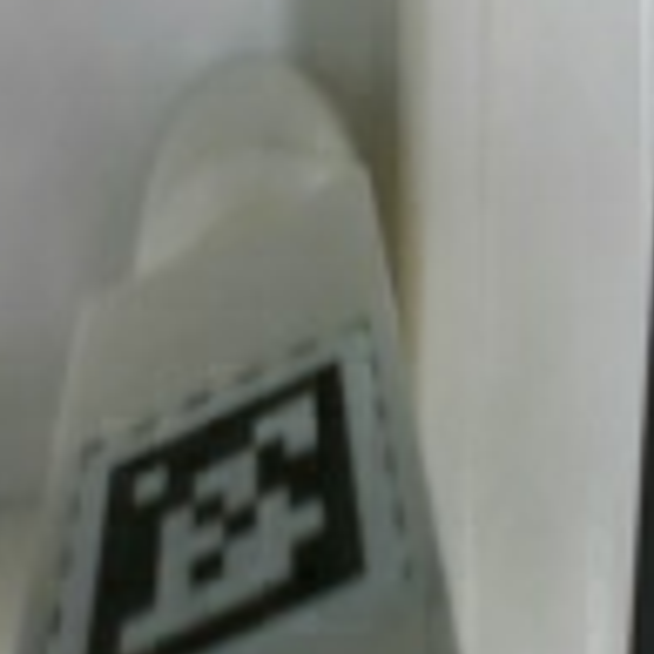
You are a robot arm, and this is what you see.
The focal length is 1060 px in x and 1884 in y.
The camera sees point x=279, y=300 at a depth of 3.9 in.
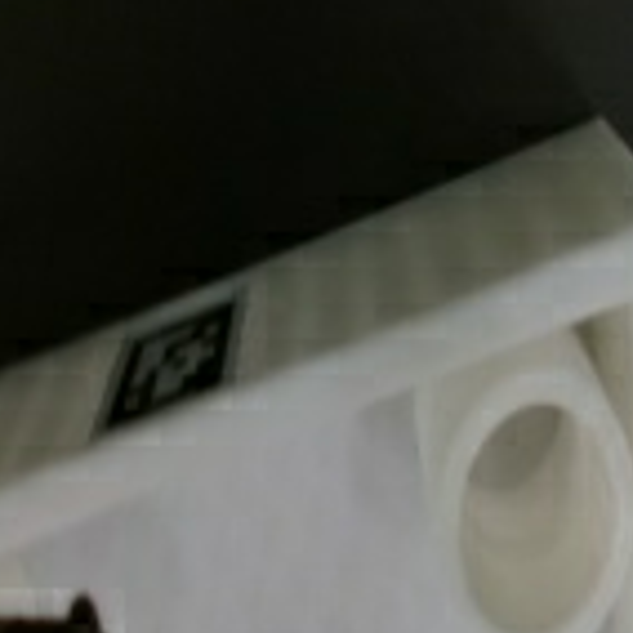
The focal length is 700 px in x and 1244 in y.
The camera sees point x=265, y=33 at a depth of 5.1 in.
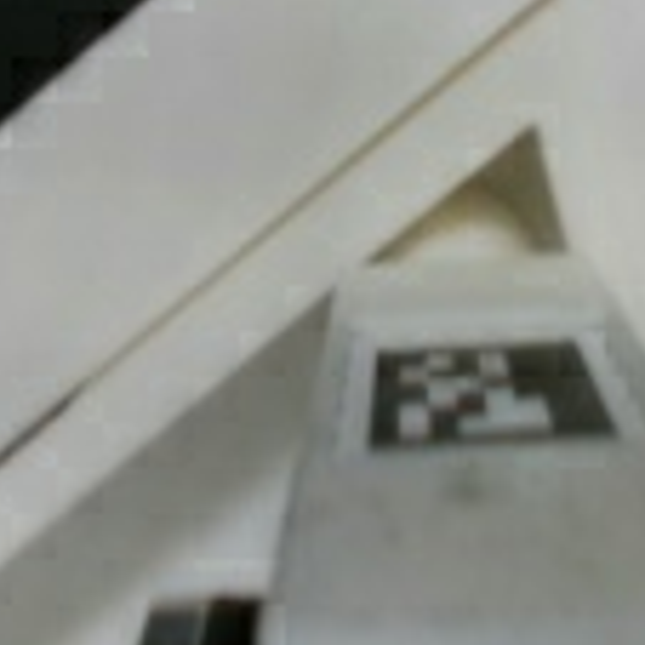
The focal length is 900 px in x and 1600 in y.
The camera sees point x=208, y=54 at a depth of 4.5 in.
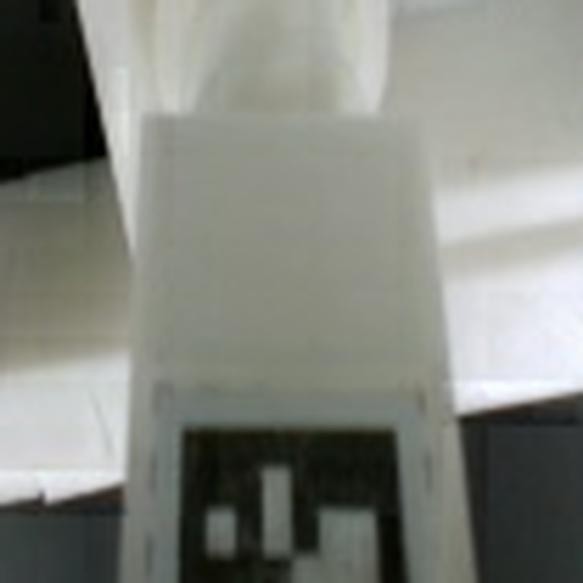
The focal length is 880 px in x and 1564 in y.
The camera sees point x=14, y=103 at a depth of 6.5 in.
